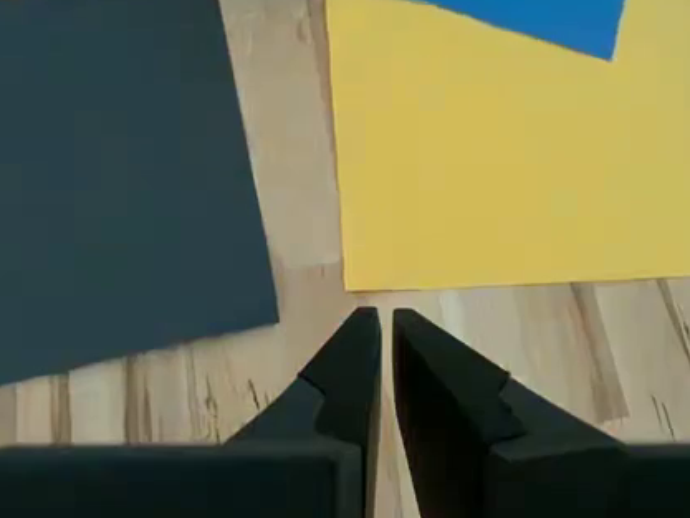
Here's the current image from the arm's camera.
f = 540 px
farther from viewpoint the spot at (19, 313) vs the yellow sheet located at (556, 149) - The yellow sheet located at (556, 149).
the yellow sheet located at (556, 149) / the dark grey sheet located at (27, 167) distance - 0.304 meters.
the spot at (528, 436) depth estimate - 0.060 meters.
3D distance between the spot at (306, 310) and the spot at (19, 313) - 0.148 meters.
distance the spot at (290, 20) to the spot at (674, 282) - 0.275 meters.
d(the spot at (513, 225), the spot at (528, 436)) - 0.261 meters.
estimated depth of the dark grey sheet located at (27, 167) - 0.292 meters.
